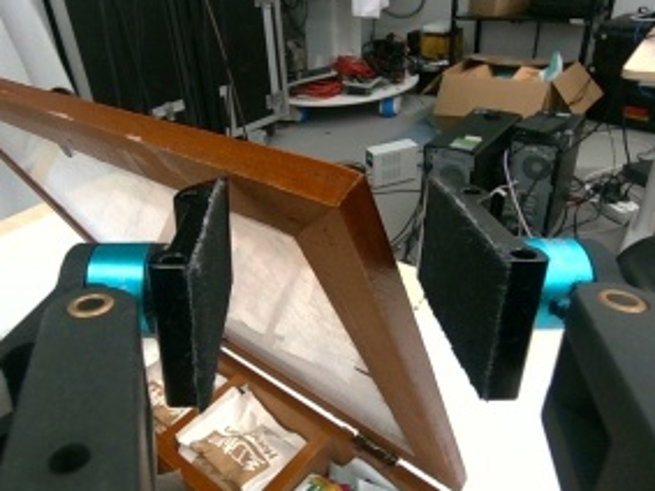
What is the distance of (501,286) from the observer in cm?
8.2

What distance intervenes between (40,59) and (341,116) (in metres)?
1.699

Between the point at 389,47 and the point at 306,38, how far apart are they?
51.4 centimetres

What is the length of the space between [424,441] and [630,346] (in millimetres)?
141

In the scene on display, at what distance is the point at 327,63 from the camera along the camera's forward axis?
9.969 feet

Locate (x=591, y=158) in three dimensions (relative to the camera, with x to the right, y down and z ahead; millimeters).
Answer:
(1120, -371, 2241)

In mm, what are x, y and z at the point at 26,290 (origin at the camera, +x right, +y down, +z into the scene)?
(-289, 43, 459)

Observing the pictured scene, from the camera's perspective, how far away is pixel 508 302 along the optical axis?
0.082m

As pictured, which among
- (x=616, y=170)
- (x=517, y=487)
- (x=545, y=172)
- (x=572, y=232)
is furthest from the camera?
(x=616, y=170)

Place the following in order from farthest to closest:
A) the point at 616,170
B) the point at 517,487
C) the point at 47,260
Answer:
1. the point at 616,170
2. the point at 47,260
3. the point at 517,487

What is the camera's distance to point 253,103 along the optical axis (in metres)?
2.648

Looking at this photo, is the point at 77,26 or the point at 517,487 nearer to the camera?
the point at 517,487

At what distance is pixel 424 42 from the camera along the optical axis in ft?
10.188

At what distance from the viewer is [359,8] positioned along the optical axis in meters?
2.843

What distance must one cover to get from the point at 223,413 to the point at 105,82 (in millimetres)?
1862

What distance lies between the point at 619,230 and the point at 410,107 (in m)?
1.559

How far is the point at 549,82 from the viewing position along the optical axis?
219.7cm

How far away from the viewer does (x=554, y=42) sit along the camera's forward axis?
8.885ft

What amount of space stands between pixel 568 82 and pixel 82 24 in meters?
1.978

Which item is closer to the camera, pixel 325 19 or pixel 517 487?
pixel 517 487

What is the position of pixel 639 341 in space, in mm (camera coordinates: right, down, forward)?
(39, 12, 66)

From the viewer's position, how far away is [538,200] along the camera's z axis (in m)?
1.632

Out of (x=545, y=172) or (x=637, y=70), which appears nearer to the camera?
(x=637, y=70)
